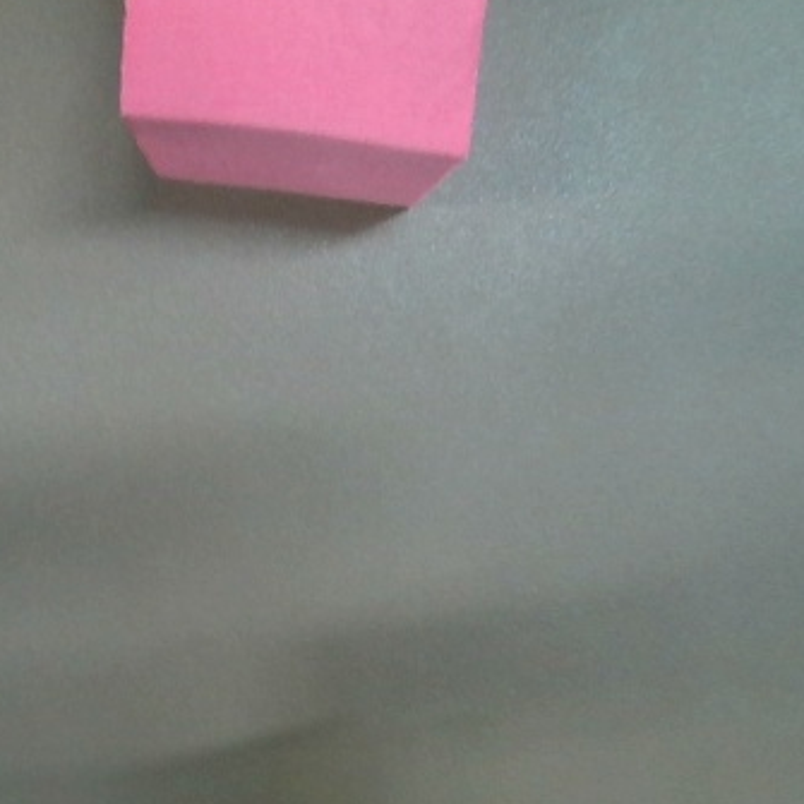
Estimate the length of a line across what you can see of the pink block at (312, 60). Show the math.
Physical span ~ 5.9 cm
Endpoints: (126, 50), (476, 70)
Span in the image = sqrt((476 - 126)**2 + (70 - 50)**2) = 351 px
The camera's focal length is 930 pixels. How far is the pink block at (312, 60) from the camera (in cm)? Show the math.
Depth = focal length * physical span / span in the image = 930 * 5.9 / 351 = 15.6 cm
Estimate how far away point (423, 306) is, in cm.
21.8
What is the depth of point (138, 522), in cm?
22.4
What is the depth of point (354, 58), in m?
0.15
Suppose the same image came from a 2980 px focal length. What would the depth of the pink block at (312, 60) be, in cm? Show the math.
Depth = focal length * physical span / span in the image = 2980 * 5.9 / 351 = 50.1 cm
